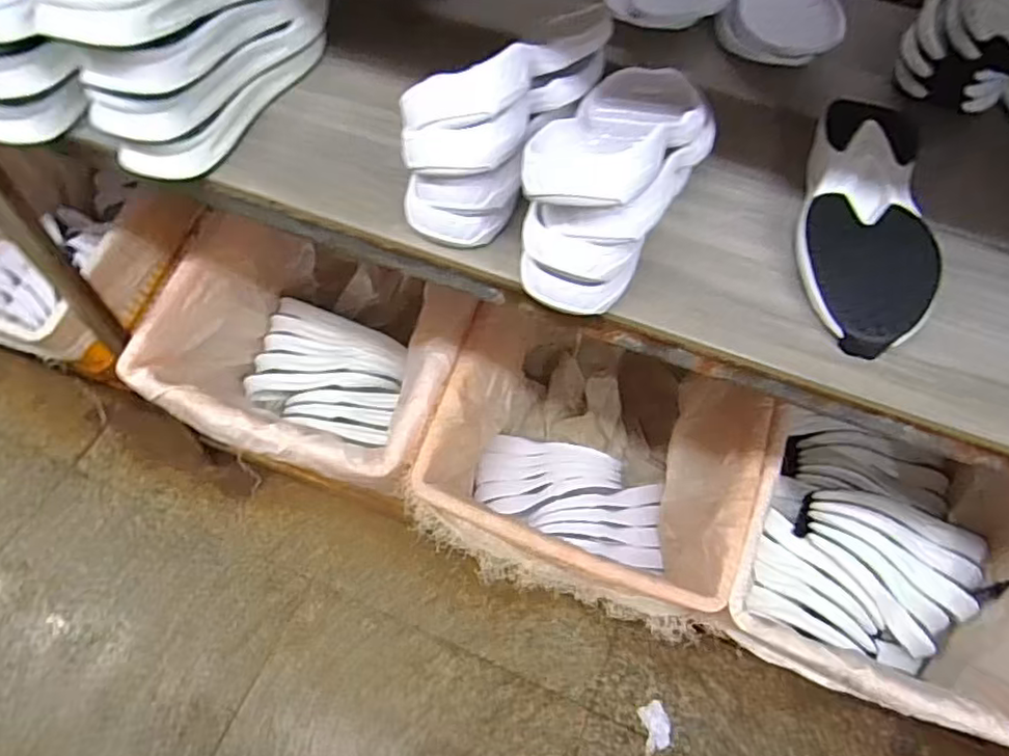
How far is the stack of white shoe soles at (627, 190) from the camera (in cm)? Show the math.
Edges: (672, 68), (532, 298)
Real size ≈ 22.4 cm
Size in the image = √((672 − 532)² + (298 − 68)²) = 269 px
Focal length ≈ 640 px
Distance = focal length × real size / size in the image = 640 × 22.4 / 269 = 53.3 cm
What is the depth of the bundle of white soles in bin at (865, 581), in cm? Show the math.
Edges: (761, 529), (981, 608)
Real size ≈ 38.6 cm
Size in the image = √((981 − 761)² + (608 − 529)²) = 234 px
Distance = focal length × real size / size in the image = 640 × 38.6 / 234 = 105.6 cm
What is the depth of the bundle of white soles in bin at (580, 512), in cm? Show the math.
Edges: (479, 462), (659, 539)
Real size ≈ 36.2 cm
Size in the image = √((659 − 479)² + (539 − 462)²) = 196 px
Distance = focal length × real size / size in the image = 640 × 36.2 / 196 = 118.2 cm
